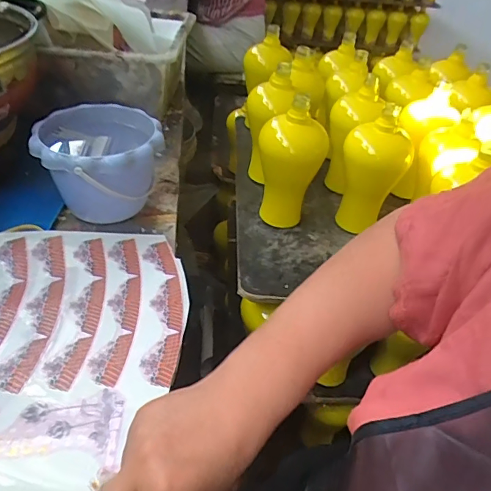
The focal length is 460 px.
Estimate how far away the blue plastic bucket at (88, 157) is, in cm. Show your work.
Endpoints: (27, 146), (165, 146)
Physical span ≈ 17.9 cm
Apparent span = 165 - 27 = 138 px
Depth = focal length · physical span / apparent span = 460 · 17.9 / 138 = 59.7 cm
